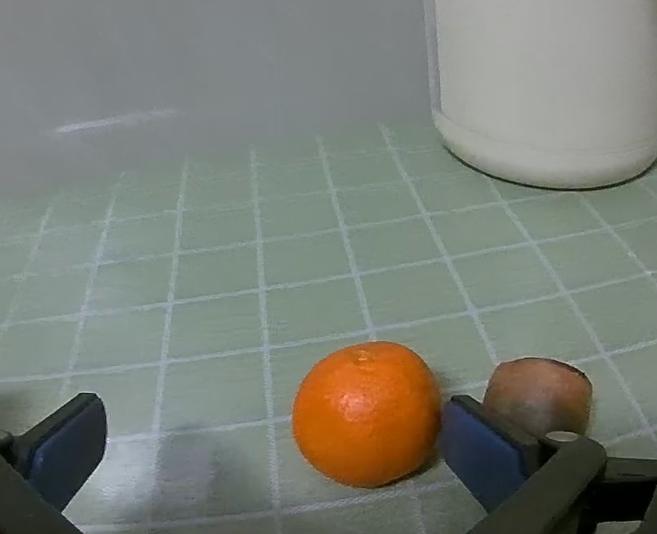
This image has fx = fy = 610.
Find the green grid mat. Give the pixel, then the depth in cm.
(275, 264), 24.4 centimetres
